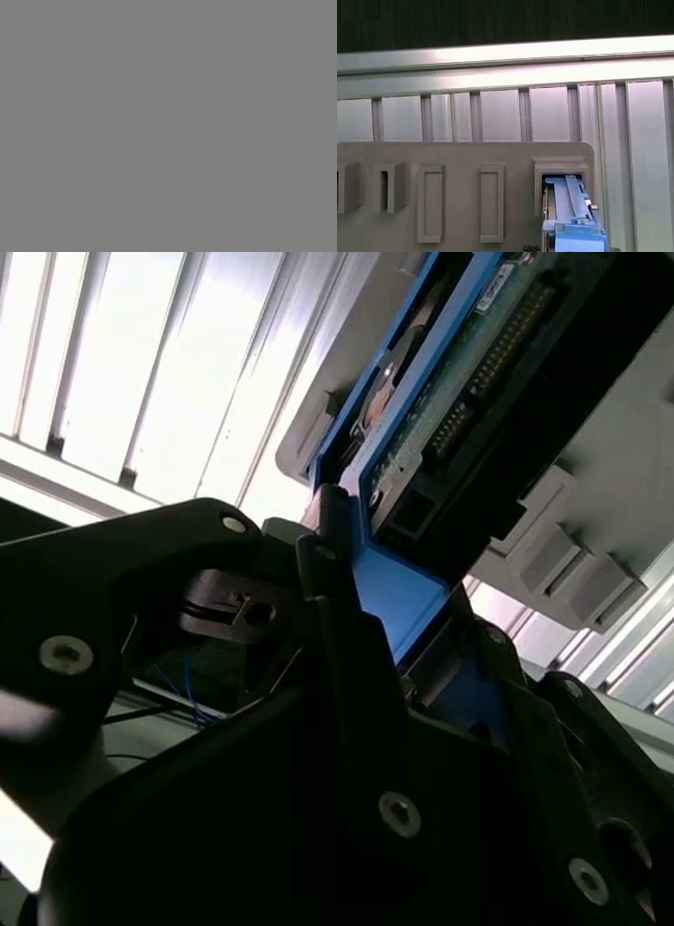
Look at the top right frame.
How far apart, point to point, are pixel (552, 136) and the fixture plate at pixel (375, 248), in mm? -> Approx. 165 mm.
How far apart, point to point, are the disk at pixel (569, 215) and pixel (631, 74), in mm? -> Approx. 161 mm.
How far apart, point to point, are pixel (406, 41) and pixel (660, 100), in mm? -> Approx. 979 mm.
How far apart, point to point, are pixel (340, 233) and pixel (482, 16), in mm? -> Approx. 914 mm.
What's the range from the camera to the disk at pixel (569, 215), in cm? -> Approx. 17.5 cm.
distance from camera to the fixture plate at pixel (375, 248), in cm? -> Approx. 30.6 cm.
